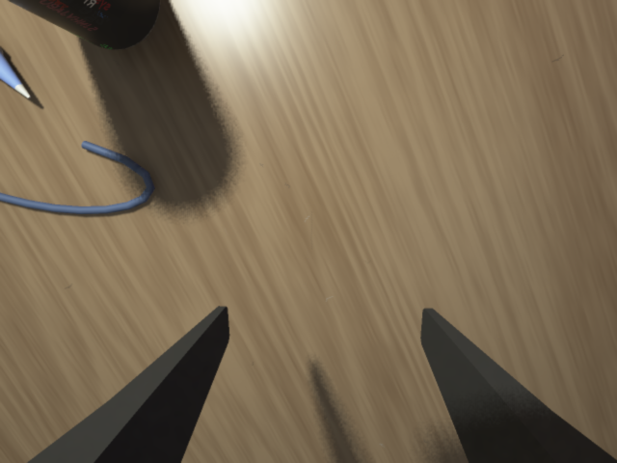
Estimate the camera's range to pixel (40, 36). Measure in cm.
About 18.6 centimeters.
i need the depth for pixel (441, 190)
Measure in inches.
That's 7.8 inches.
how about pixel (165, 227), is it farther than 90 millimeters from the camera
yes
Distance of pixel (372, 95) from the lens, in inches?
7.4 inches or so.
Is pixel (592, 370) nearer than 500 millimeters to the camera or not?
yes
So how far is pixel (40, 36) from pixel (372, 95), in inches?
approx 7.3 inches
